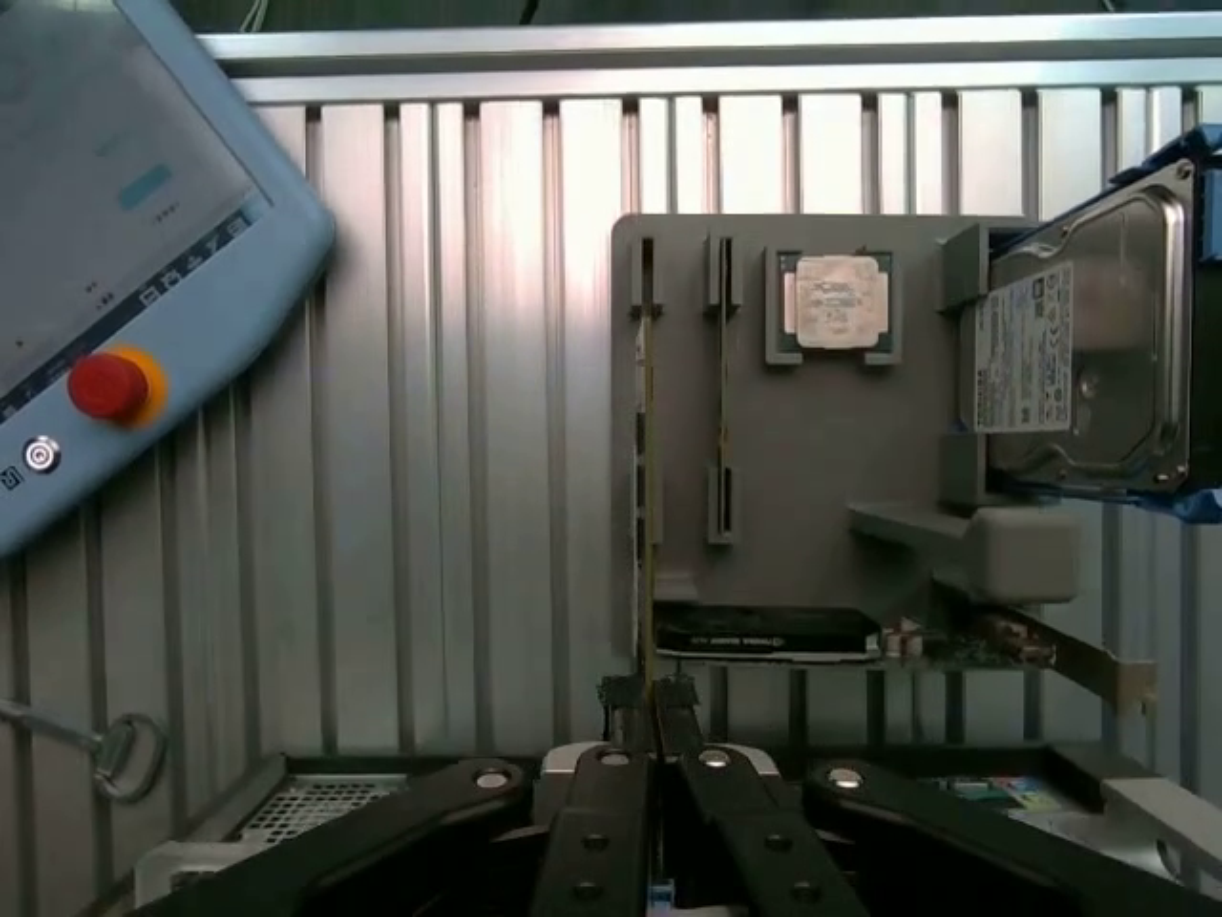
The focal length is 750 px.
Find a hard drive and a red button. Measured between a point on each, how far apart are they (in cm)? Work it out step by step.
Hard drive: pixel (1093, 339), depth ≈ 25.7 cm
Red button: pixel (107, 386), depth ≈ 32.2 cm
Gap across the image ≈ 38.3 cm
Depth gap = 32.2 - 25.7 = 6.5 cm
Distance = sqrt(gap across the image^2 + depth gap^2) = sqrt(38.3^2 + 6.5^2) = 38.8 cm
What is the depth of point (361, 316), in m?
0.37
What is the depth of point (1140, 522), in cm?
37.4
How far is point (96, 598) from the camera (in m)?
0.38
